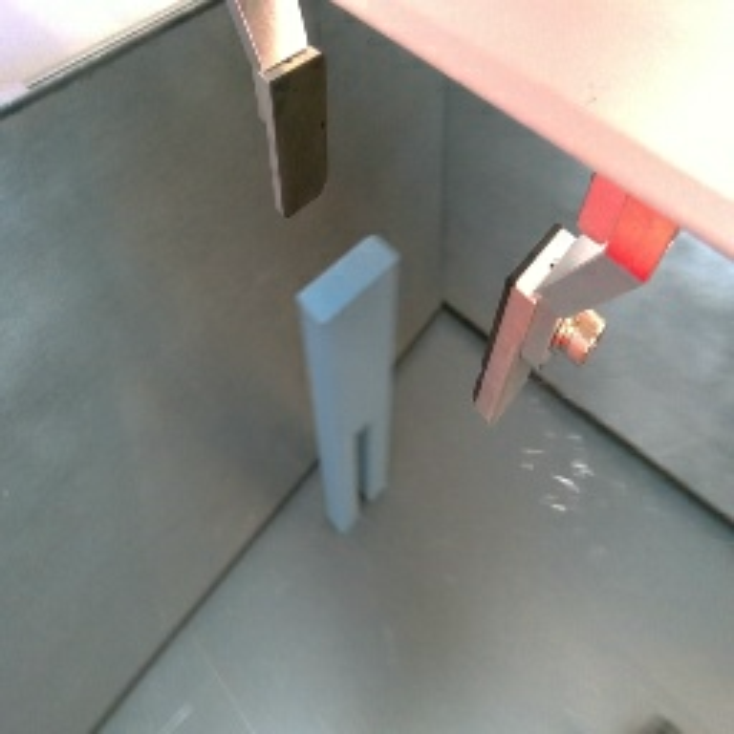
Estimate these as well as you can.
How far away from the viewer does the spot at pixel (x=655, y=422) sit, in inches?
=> Around 11.4 in.
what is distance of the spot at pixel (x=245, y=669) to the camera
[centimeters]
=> The depth is 24.9 cm.
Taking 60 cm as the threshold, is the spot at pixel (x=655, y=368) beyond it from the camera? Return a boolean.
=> false
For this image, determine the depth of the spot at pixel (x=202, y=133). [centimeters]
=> Maybe 25.9 cm.
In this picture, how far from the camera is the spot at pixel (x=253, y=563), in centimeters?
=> Around 27.7 cm.
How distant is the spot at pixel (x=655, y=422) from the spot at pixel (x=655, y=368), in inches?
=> I get 1.0 in.
